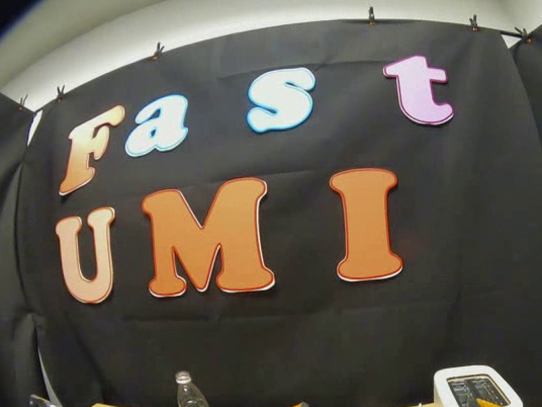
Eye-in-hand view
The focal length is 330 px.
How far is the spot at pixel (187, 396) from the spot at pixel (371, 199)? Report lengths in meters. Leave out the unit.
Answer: 0.689
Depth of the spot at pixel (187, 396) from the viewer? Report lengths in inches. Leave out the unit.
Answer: 21.6
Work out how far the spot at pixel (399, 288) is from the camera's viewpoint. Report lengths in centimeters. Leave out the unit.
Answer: 73.8
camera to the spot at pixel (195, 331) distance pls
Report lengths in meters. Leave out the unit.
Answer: 0.825
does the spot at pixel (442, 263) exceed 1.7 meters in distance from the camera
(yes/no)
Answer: No.
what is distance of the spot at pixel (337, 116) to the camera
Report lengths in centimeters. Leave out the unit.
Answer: 88.8
